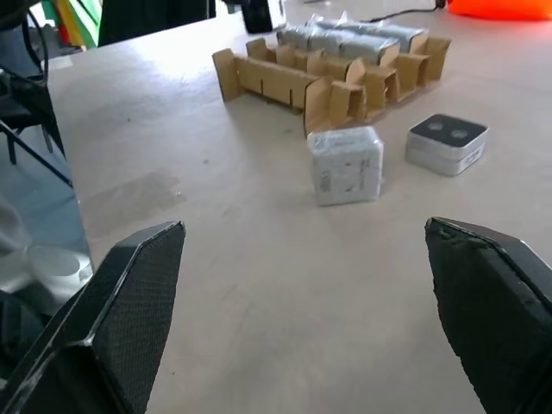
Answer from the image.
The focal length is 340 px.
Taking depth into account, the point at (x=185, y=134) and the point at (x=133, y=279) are 283 mm apart.
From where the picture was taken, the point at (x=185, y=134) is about 332 mm away.
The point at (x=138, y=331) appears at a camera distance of 68 mm.
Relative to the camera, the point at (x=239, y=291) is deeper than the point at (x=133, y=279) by 105 mm.
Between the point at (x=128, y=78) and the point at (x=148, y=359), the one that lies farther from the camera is the point at (x=128, y=78).
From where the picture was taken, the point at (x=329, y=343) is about 146 mm away.
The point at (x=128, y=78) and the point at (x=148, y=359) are 504 mm apart.
